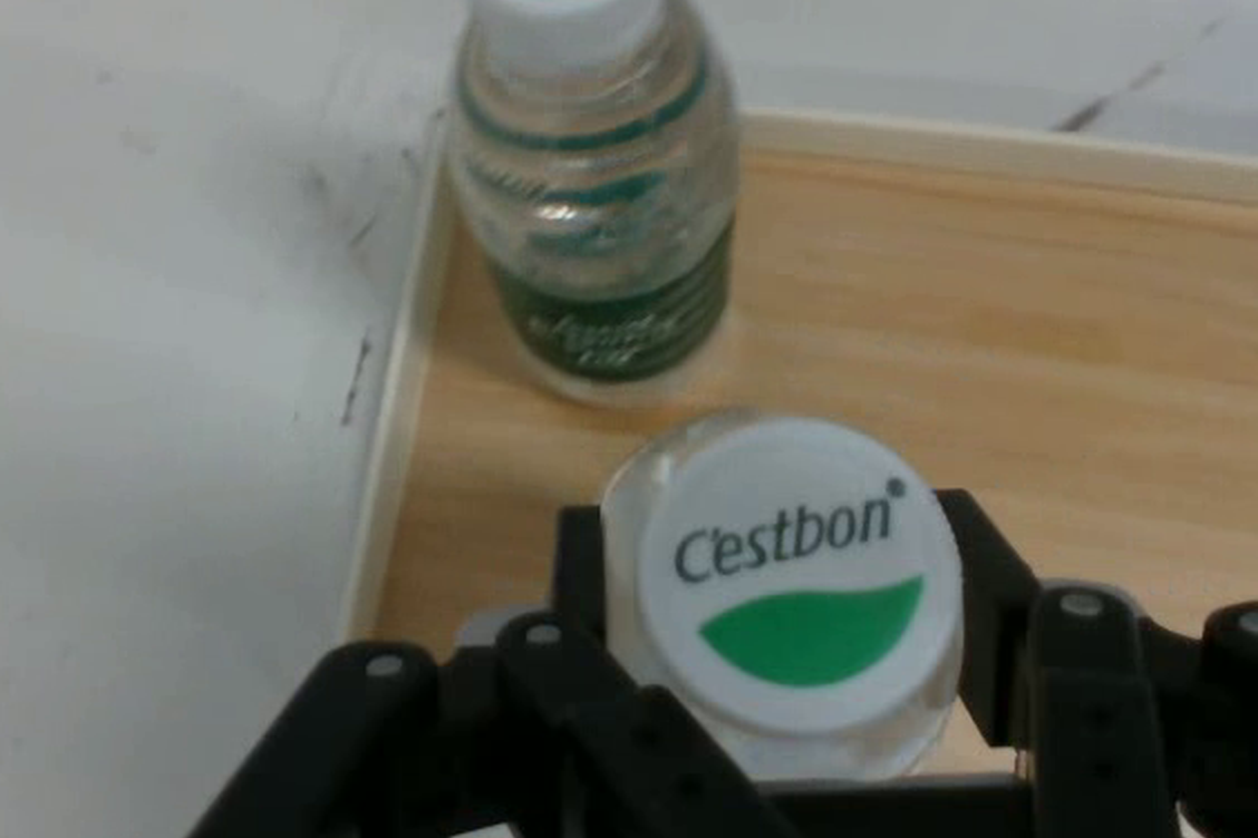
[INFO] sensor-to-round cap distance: 6.6 inches.
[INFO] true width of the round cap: 1.5 inches.
